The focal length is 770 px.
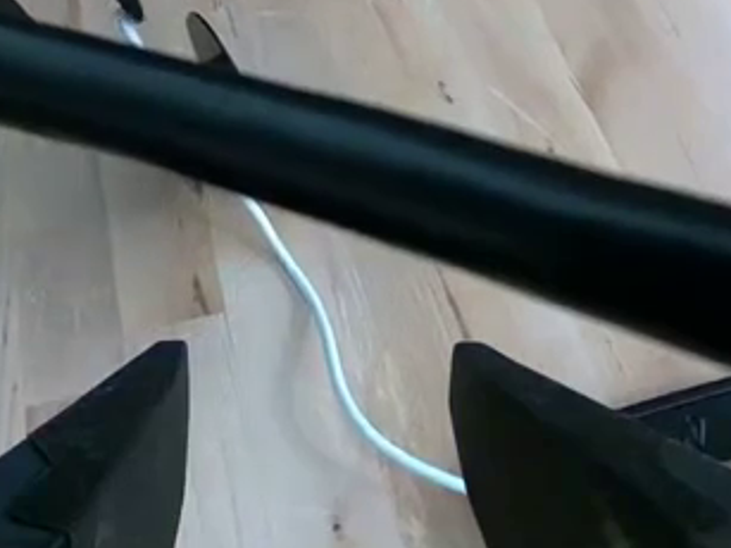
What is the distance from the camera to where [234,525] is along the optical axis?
27.9 cm

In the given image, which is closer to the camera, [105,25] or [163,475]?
[163,475]

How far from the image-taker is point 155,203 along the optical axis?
33.2 cm

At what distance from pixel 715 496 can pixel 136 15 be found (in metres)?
0.270

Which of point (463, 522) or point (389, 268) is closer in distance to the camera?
point (463, 522)

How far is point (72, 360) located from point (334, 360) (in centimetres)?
10.7

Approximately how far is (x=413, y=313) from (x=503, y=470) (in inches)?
8.70

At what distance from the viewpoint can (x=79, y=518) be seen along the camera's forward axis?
2.31 inches

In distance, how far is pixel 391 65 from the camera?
14.26 inches

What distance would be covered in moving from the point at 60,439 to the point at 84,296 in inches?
10.18

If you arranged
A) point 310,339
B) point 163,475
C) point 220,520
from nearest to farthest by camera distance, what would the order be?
point 163,475 < point 220,520 < point 310,339

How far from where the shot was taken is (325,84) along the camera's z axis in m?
0.358

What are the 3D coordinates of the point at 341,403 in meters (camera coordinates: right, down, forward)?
(-0.010, 0.049, 0.298)

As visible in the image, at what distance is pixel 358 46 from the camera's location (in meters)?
0.367

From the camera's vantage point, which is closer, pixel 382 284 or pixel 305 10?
pixel 382 284

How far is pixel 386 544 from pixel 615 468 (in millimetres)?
220

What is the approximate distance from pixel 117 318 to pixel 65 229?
0.051 meters

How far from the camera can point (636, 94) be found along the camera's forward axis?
0.357 m

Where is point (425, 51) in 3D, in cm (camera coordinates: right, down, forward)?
(2.7, -10.5, 36.6)

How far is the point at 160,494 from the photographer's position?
85 mm

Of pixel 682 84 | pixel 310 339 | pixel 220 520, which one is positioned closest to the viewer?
pixel 220 520

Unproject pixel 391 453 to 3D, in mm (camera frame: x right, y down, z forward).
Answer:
(8, 66, 290)

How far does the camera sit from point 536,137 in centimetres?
34.7
